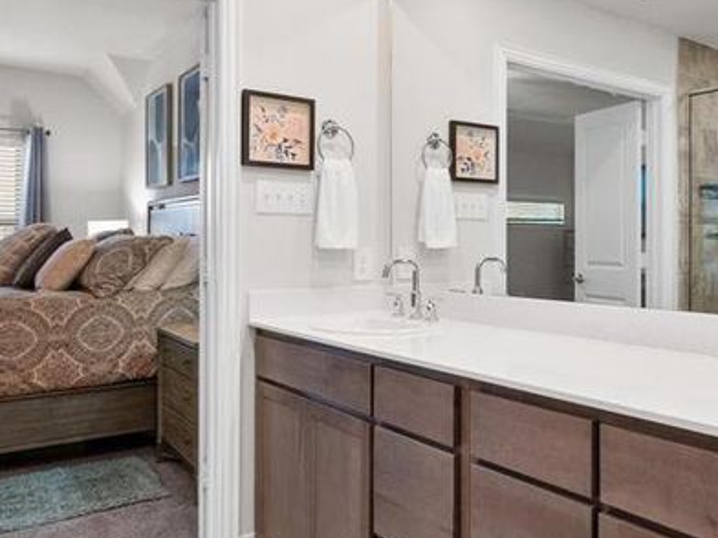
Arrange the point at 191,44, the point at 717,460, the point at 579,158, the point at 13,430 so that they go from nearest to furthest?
the point at 717,460
the point at 579,158
the point at 13,430
the point at 191,44

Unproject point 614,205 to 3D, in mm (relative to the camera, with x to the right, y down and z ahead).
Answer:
(747, -183, 1960)

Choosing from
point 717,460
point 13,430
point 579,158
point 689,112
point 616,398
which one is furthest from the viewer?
point 13,430

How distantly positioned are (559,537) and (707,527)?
0.32 m

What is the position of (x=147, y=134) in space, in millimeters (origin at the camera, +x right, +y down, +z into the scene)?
(-1595, -1064, 5998)

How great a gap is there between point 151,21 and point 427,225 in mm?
3228

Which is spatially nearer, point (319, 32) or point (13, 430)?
point (319, 32)

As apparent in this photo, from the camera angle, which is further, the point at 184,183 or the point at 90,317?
the point at 184,183

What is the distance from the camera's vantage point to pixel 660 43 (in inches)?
71.7

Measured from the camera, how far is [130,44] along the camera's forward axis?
576 cm

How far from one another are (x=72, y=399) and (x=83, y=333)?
333 millimetres

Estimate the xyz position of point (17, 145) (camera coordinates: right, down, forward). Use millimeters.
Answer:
(-2887, -1086, 6868)

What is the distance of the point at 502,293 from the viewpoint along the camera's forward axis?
239cm

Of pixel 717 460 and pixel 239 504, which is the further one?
pixel 239 504

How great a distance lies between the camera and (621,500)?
1138 millimetres

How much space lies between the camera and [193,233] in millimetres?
4867

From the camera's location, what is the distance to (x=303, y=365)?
2.21 metres

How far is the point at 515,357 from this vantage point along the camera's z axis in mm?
1681

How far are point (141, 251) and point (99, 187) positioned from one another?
319 cm

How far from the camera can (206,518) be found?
2620 mm

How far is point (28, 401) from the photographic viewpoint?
380 centimetres

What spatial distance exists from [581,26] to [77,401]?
10.2 ft

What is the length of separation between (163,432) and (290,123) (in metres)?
1.98
